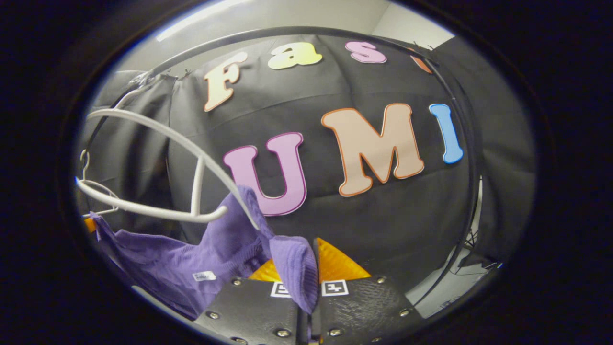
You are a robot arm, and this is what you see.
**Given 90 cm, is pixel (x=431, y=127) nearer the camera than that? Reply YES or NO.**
YES

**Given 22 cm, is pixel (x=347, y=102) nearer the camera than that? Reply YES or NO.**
NO

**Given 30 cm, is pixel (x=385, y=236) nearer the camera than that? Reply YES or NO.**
NO

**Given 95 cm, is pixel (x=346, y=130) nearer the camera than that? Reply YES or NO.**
YES

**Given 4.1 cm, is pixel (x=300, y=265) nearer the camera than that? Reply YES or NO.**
NO

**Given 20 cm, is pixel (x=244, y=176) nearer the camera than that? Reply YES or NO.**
NO

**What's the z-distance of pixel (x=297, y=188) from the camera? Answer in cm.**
47.7

